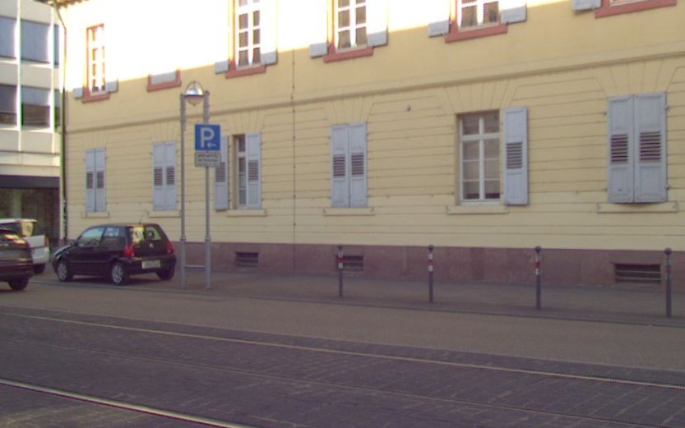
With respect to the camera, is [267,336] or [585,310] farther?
[585,310]

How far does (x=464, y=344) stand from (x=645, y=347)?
2.01 m

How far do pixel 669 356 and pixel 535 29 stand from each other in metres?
9.97

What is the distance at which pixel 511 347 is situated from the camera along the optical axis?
9597 millimetres

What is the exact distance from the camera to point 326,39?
67.6ft

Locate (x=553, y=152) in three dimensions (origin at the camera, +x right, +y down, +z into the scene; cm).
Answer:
(431, -122, 1693)

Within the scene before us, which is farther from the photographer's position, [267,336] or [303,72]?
[303,72]

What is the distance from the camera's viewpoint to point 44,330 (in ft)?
35.5

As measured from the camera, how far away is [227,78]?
74.7 feet

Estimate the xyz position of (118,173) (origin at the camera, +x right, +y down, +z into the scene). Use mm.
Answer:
(-7148, -1259, 25910)

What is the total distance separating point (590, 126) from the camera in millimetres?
16445

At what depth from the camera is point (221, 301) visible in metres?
16.0

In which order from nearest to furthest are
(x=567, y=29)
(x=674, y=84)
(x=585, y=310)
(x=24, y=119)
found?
(x=585, y=310), (x=674, y=84), (x=567, y=29), (x=24, y=119)

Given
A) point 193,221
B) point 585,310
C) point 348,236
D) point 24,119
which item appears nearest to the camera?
point 585,310

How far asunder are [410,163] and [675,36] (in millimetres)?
6229

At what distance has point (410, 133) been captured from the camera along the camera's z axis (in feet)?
62.6

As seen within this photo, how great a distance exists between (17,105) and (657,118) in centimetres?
3284

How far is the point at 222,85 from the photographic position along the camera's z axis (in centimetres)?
2294

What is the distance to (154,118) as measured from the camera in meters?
24.6

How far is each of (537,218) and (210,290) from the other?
717cm

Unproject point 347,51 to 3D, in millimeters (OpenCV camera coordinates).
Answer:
(116, -3925, 20375)

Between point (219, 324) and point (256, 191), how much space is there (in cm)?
1042

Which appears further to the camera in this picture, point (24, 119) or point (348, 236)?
point (24, 119)
